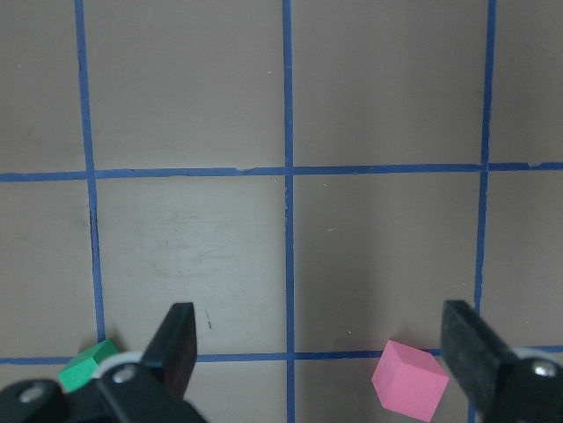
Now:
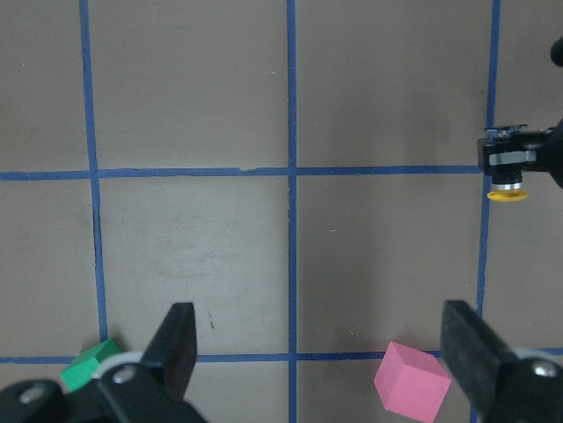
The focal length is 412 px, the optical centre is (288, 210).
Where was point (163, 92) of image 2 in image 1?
[159, 93]
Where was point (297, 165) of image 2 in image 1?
[294, 164]
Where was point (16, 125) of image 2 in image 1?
[12, 126]
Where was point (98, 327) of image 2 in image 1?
[95, 327]
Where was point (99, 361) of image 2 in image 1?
[98, 362]
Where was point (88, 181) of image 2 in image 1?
[85, 181]
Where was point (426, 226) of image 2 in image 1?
[423, 224]
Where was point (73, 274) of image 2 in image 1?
[70, 275]
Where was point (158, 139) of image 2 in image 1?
[155, 139]
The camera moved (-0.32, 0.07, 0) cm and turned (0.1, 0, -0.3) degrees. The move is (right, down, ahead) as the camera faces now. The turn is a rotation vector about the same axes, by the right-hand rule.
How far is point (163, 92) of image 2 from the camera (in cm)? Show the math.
Same point in image 1: (159, 93)
Lens distortion: small
Corrected for the turn = (159, 93) rotated by (-0.1, 0, 0.3) degrees = (160, 93)
Parallax in x = 160 − 163 = -3 px, too small to triangulate
Depth ≈ 48.4 cm
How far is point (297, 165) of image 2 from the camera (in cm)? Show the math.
Same point in image 1: (294, 164)
Lens distortion: small
Corrected for the turn = (294, 164) rotated by (-0.1, 0, 0.3) degrees = (294, 165)
Parallax in x = 294 − 297 = -3 px, too small to triangulate
Depth ≈ 49.7 cm
